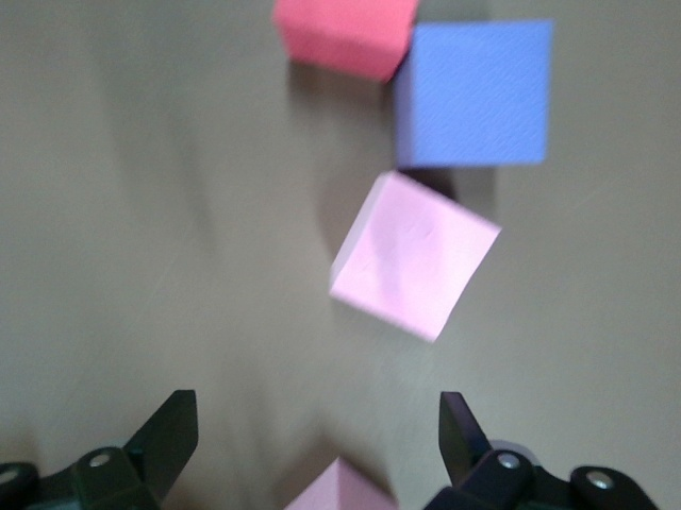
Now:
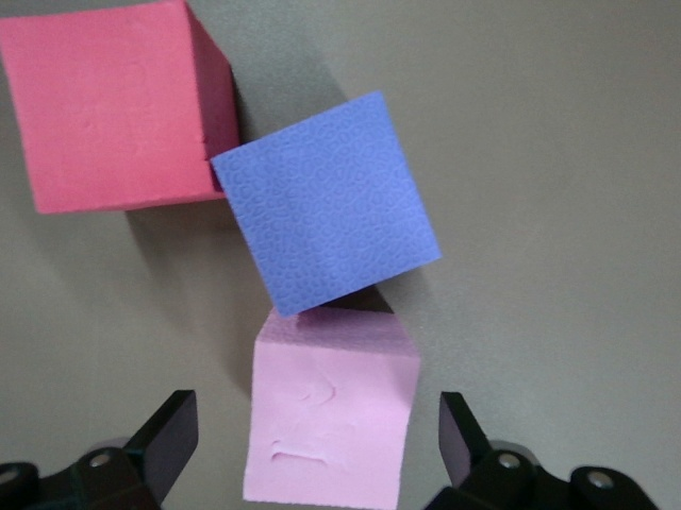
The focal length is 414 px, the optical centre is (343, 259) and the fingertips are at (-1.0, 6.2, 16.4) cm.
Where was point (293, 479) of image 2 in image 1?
[373, 287]
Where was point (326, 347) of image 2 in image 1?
[436, 199]
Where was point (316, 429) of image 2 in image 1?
[405, 256]
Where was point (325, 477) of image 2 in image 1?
[397, 294]
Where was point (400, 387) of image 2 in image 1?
[475, 249]
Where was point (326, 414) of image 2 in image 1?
[416, 248]
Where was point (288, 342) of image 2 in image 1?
[411, 185]
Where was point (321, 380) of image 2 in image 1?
[424, 222]
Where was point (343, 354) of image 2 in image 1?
[446, 209]
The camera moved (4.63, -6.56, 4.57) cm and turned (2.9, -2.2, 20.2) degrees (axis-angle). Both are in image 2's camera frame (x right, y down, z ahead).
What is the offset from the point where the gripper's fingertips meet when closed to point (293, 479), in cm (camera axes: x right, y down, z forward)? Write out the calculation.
In image 1: (373, 287)
Lens distortion: small
Without the rotation = (373, 287) rotated by (-2.9, 2.2, -20.2) degrees = (400, 293)
Shift in y = 293 - 479 = -186 px
Pixels from centre = 293 - 259 = 34 px
Depth = (focal length × move down - pixels from centre × move ahead) / shift = (414 × (-6.56) - 34 × 4.57) / (-186) = (-2715.84 - 155.38) / (-186) = -2871.22 / (-186) = 15.4 cm
Right of the camera = (x - centre x) × depth / focal length = (293 - 343) × 15.4 / 414 = -1.9 cm
Down from the camera = (y - centre y) × depth / focal length = (479 - 259) × 15.4 / 414 = 8.2 cm
Offset = (right, down, depth) - fingertips = (-1.9, 8.2, 15.4) - (-1.0, 6.2, 16.4) = (-0.9, 2.0, -1.0) cm
Between the fingers? no
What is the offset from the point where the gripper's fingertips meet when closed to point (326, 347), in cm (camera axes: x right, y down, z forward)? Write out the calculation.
In image 1: (436, 199)
Lens distortion: small
Without the rotation = (436, 199) rotated by (-2.9, 2.2, -20.2) degrees = (429, 188)
Shift in y = 188 - 347 = -159 px
Pixels from centre = 188 - 259 = -71 px
Depth = (focal length × move down - pixels from centre × move ahead) / shift = (414 × (-6.56) - (-71) × 4.57) / (-159) = (-2715.84 - (-324.47)) / (-159) = -2391.37 / (-159) = 15.0 cm
Right of the camera = (x - centre x) × depth / focal length = (326 - 343) × 15.0 / 414 = -0.6 cm
Down from the camera = (y - centre y) × depth / focal length = (347 - 259) × 15.0 / 414 = 3.2 cm
Offset = (right, down, depth) - fingertips = (-0.6, 3.2, 15.0) - (-1.0, 6.2, 16.4) = (0.4, -3.0, -1.4) cm
Between the fingers? no
